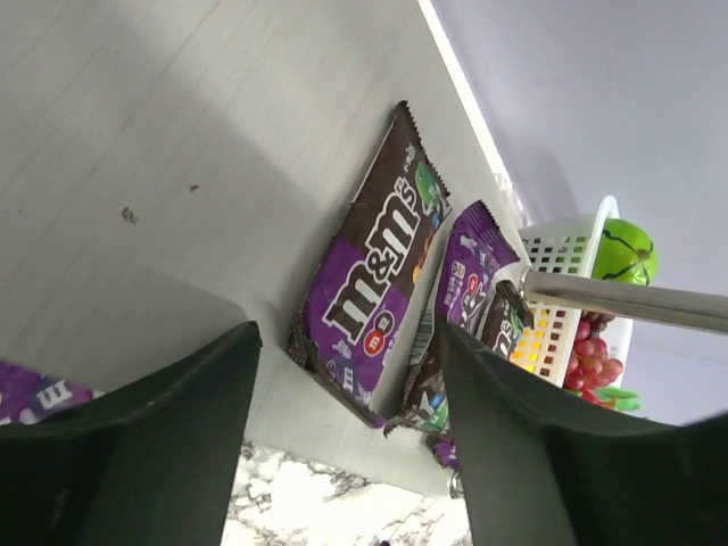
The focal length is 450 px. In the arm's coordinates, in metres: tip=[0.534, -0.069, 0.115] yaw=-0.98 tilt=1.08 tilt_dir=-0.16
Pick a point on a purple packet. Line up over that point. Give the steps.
Purple packet: at (31, 395)
Where the gripper would land: (311, 325)
Offset right in the image ≈ -0.068 m
Offset up in the image ≈ -0.022 m
Image right, in the arm's axes = (cos(yaw), sin(yaw)) = (cos(-0.98), sin(-0.98)) = (0.557, -0.830)
Image up, in the arm's axes = (-sin(yaw), cos(yaw)) = (0.830, 0.557)
Move = offset right × image right + offset up × image up = -0.068 × (0.557, -0.830) + (-0.022) × (0.830, 0.557) = (-0.056, 0.044) m
New position = tip + move = (0.534, -0.069) + (-0.056, 0.044) = (0.478, -0.025) m
Length of the move = √((-0.056)² + 0.044²) = 0.071 m
Lined up to begin with (within 0.02 m)? 0.071 ≥ 0.02, so no
